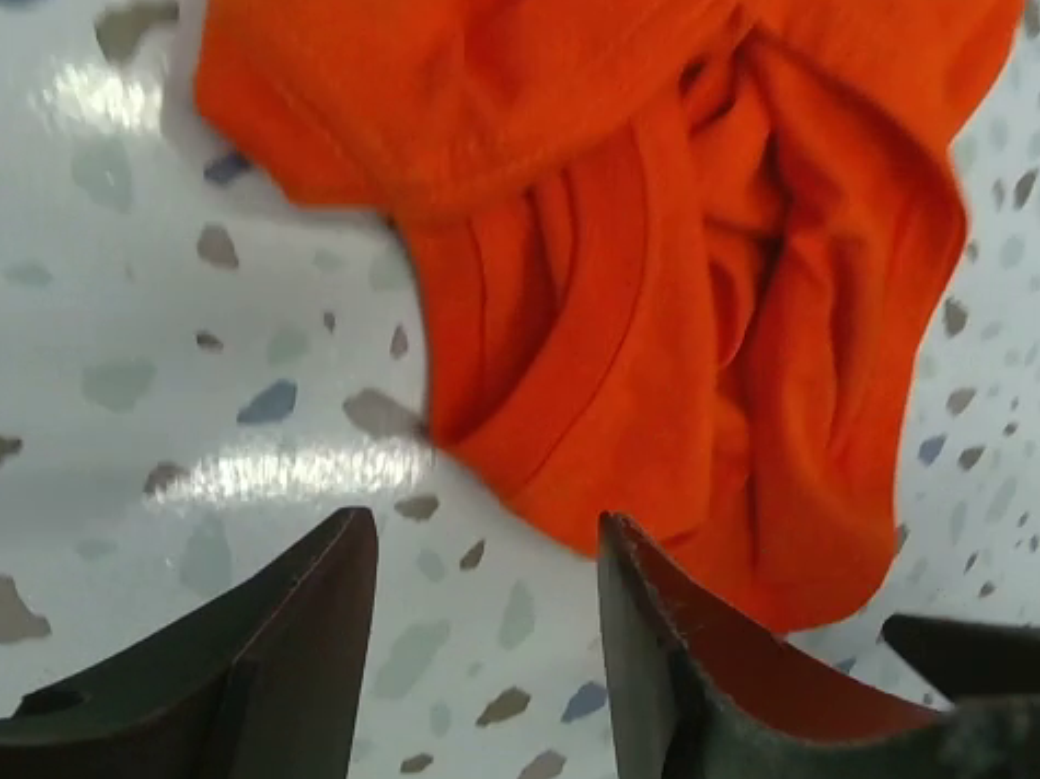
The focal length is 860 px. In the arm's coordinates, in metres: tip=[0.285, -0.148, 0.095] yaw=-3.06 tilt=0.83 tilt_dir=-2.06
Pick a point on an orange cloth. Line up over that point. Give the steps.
Orange cloth: at (651, 95)
Spot straight below the gripper: (328, 433)
Offset right in the image ≈ 0.062 m
Offset up in the image ≈ 0.081 m
Image right, in the arm's axes = (cos(yaw), sin(yaw)) = (cos(-3.06), sin(-3.06)) = (-0.997, -0.082)
Image up, in the arm's axes = (-sin(yaw), cos(yaw)) = (0.082, -0.997)
Move = offset right * image right + offset up * image up = 0.062 * (-0.997, -0.082) + 0.081 * (0.082, -0.997) = (-0.055, -0.086) m
Target = tip + move = (0.285, -0.148) + (-0.055, -0.086) = (0.230, -0.234) m
Distance to move = sqrt((-0.055)^2 + (-0.086)^2) = 0.102 m
Already lined up (within 0.02 m)? 0.102 >= 0.02, so no
